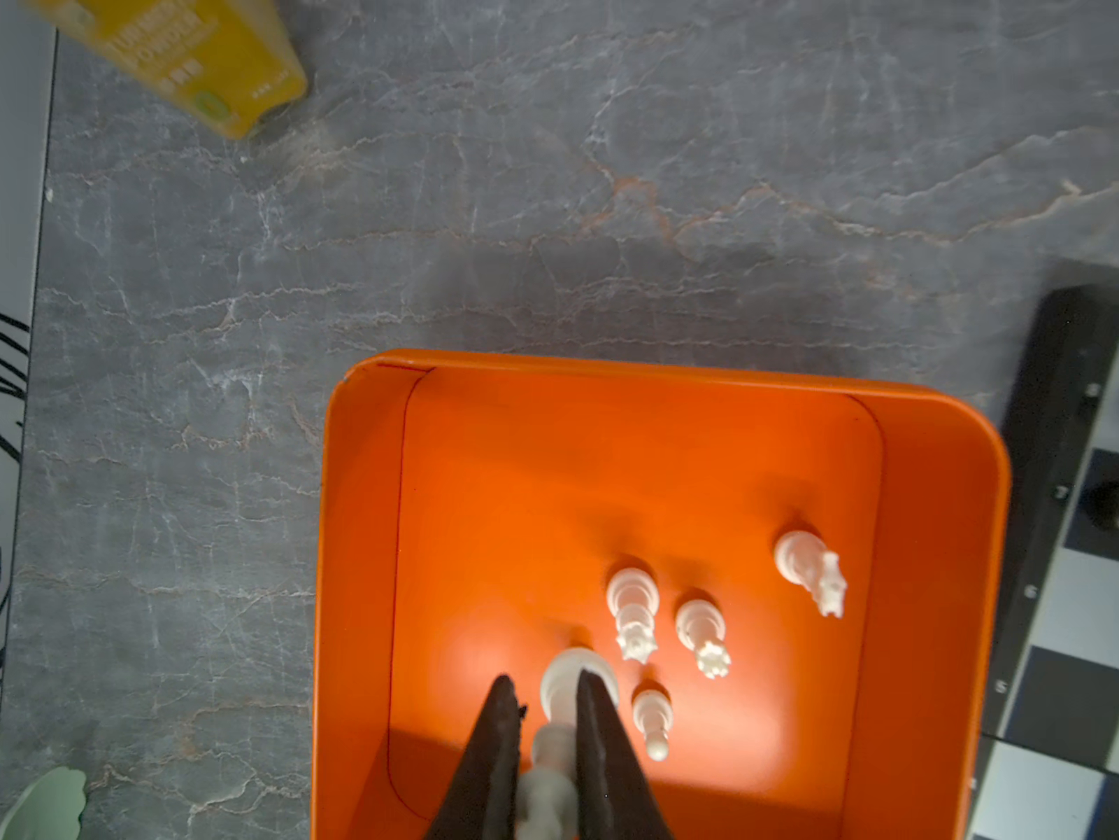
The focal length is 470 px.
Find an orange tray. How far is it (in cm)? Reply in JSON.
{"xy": [514, 474], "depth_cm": 18.8}
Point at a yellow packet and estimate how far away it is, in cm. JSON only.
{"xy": [206, 50], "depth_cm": 15.8}
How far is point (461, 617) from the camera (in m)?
0.195
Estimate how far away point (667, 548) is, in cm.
18.2
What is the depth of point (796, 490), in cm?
17.4
